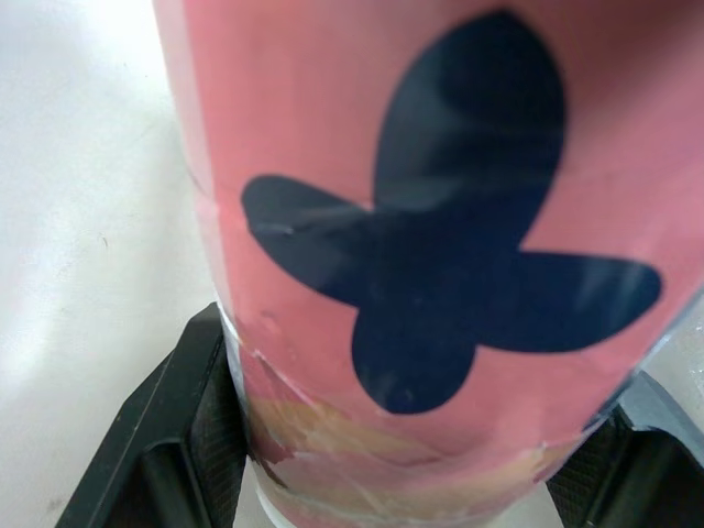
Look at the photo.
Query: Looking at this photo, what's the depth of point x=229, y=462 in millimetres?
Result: Point x=229, y=462 sits 70 millimetres from the camera.
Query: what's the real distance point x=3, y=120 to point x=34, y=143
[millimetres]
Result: From point x=3, y=120 to point x=34, y=143 it is 15 millimetres.
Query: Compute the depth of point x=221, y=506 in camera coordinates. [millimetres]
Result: Point x=221, y=506 appears at a camera distance of 67 millimetres.
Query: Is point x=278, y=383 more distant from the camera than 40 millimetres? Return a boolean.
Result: True
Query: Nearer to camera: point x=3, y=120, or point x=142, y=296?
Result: Between point x=3, y=120 and point x=142, y=296, the one more in the foreground is point x=142, y=296.
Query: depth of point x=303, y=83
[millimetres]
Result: In this image, the depth of point x=303, y=83 is roughly 43 millimetres.
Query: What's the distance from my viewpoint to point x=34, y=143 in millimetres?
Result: Measured from the camera, point x=34, y=143 is 143 millimetres away.
